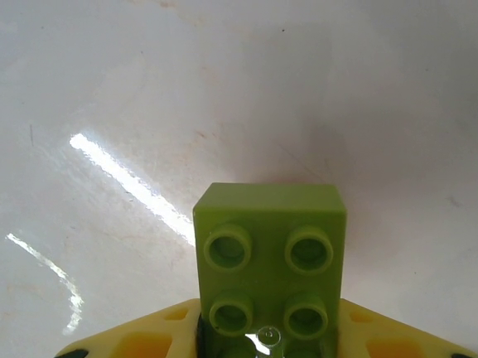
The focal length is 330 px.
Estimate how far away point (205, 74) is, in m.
0.109
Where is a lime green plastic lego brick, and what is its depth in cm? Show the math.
Pixel: (269, 240)
Endpoints: (200, 290), (340, 290)
Size in pixels = 340 − 200 = 140 px
Actual size ≈ 3.2 cm
Depth = focal length × actual size ÷ size in pixels = 330 × 3.2 ÷ 140 = 7.5 cm
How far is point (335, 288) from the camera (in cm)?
7.5
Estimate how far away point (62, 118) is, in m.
0.117
